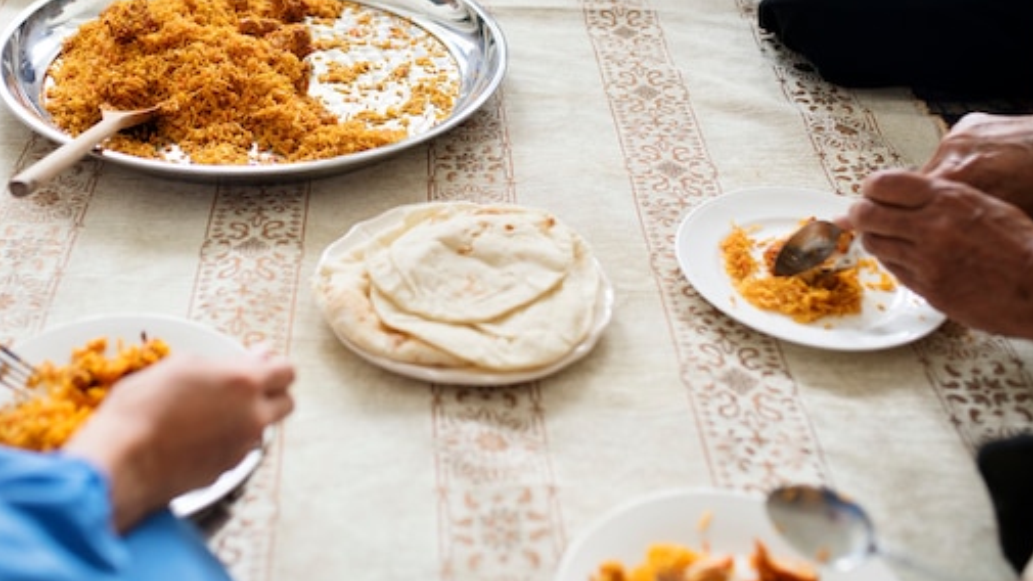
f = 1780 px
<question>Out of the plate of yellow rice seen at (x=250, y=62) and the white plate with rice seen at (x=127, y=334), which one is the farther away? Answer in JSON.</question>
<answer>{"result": "plate of yellow rice"}</answer>
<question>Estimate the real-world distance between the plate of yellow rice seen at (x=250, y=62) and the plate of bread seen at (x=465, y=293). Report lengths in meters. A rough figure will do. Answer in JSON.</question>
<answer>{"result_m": 0.4}</answer>
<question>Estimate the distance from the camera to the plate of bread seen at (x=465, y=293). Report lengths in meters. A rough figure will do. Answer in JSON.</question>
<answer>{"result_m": 1.5}</answer>
